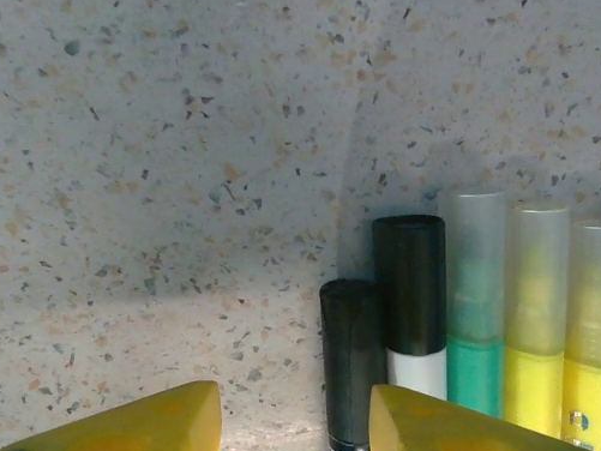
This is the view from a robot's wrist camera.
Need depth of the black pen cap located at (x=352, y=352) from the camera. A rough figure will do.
11 centimeters
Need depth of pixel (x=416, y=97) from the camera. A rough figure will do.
11 centimeters
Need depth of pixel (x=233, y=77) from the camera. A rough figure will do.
11 centimeters
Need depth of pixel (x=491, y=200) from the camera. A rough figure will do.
11 centimeters
